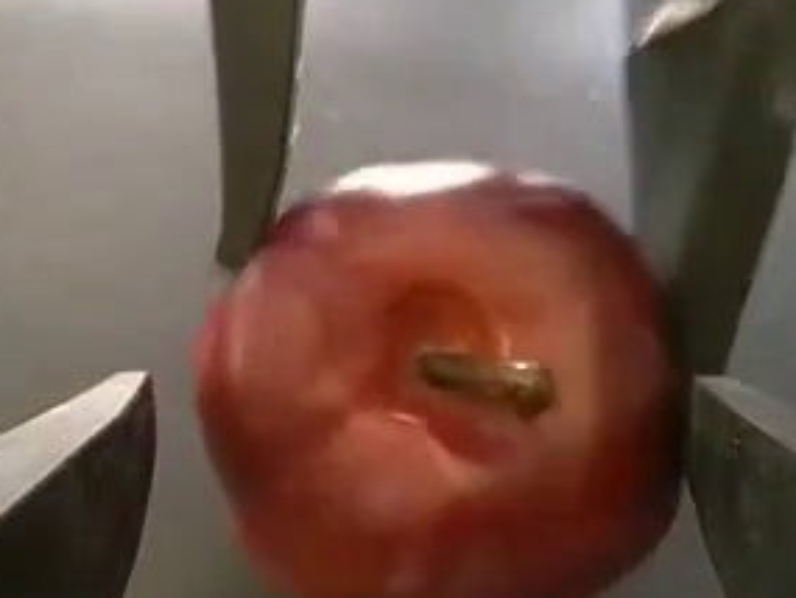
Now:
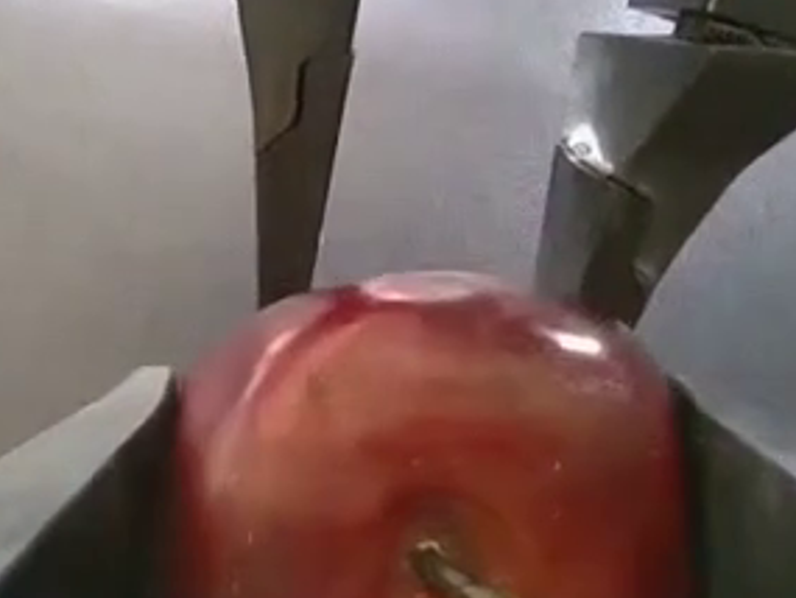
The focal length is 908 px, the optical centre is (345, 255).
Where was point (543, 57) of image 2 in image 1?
[457, 55]
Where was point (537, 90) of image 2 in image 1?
[452, 83]
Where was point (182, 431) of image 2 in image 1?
on the gripper
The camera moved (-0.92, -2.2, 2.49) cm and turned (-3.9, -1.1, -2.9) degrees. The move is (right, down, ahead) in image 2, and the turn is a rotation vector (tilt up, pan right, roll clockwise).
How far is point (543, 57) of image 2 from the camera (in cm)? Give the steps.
In image 1: (457, 55)
Lens distortion: small
Without the rotation = (457, 55) rotated by (3.9, 1.1, 2.9) degrees = (489, -5)
Parallax in y = -5 - 57 = -62 px
Pixels from centre = -5 - 255 = -260 px
Depth = (focal length × move down - pixels from centre × move ahead) / parallax = (908 × (-2.2) - (-260) × 2.49) / (-62) = (-1997.6 - (-647.4)) / (-62) = -1350.2 / (-62) = 21.8 cm
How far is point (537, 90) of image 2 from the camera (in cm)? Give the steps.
In image 1: (452, 83)
Lens distortion: small
Without the rotation = (452, 83) rotated by (3.9, 1.1, 2.9) degrees = (482, 24)
Parallax in y = 24 - 90 = -66 px
Pixels from centre = 24 - 255 = -231 px
Depth = (focal length × move down - pixels from centre × move ahead) / parallax = (908 × (-2.2) - (-231) × 2.49) / (-66) = (-1997.6 - (-575.19)) / (-66) = -1422.41 / (-66) = 21.6 cm
